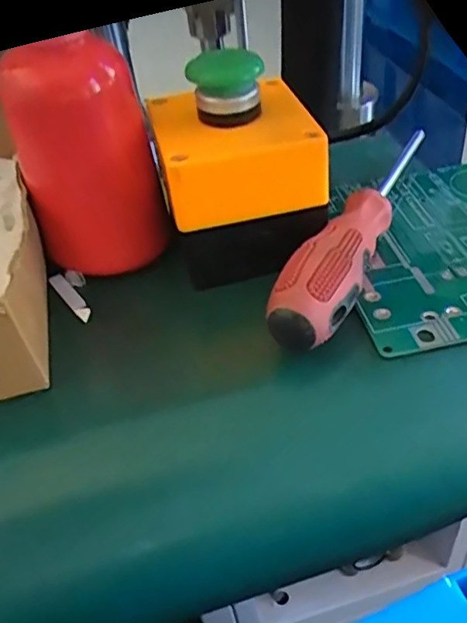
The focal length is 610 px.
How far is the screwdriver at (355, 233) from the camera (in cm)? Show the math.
Edge pixels: (423, 130), (279, 345)
True size across the view ≈ 12.7 cm
Size in pixels = sqrt((423 - 279)^2 + (345 - 130)^2) = 259 px
Depth = focal length * true size / size in pixels = 610 * 12.7 / 259 = 29.9 cm
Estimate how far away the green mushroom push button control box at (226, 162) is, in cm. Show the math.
Edge pixels: (212, 48), (271, 273)
True size across the view ≈ 10.9 cm
Size in pixels = sqrt((271 - 212)^2 + (273 - 48)^2) = 233 px
Depth = focal length * true size / size in pixels = 610 * 10.9 / 233 = 28.5 cm
